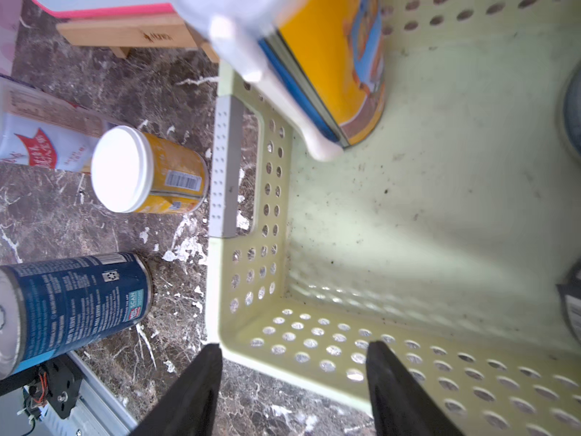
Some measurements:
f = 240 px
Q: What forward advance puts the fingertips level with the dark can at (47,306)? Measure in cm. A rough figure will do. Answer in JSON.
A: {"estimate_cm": 8}
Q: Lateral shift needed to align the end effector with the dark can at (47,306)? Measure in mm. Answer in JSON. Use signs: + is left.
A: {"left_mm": 200}
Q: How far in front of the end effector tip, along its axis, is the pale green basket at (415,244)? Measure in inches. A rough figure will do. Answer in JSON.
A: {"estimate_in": 4}
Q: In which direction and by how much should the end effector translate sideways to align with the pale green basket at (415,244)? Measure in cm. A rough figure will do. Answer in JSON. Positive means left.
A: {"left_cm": -9}
